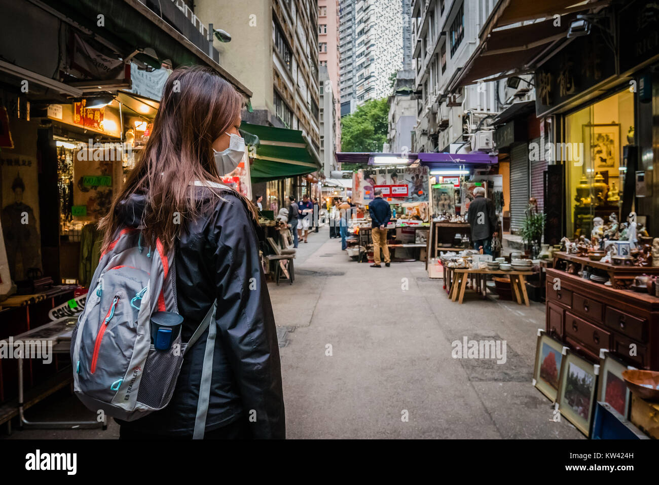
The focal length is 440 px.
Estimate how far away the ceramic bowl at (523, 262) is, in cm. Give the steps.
Edges: (510, 261), (532, 263)
True size ≈ 39.8 cm
Size in pixels = √((532 − 510)² + (263 − 261)²) = 22 px
Distance from the camera = focal length × true size ÷ size in pixels = 440 × 39.8 ÷ 22 = 796.0 cm
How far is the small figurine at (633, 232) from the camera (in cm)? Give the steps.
Edges: (631, 211), (633, 248)
True size ≈ 34.9 cm
Size in pixels = √((633 − 631)² + (248 − 211)²) = 37 px
Distance from the camera = focal length × true size ÷ size in pixels = 440 × 34.9 ÷ 37 = 415.0 cm
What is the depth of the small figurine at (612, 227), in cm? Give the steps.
Edges: (615, 213), (608, 239)
True size ≈ 27.7 cm
Size in pixels = √((615 − 608)² + (239 − 213)²) = 27 px
Distance from the camera = focal length × true size ÷ size in pixels = 440 × 27.7 ÷ 27 = 451.4 cm
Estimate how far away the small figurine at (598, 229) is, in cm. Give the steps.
Edges: (596, 216), (596, 245)
True size ≈ 31.8 cm
Size in pixels = 245 − 216 = 29 px
Distance from the camera = focal length × true size ÷ size in pixels = 440 × 31.8 ÷ 29 = 482.5 cm
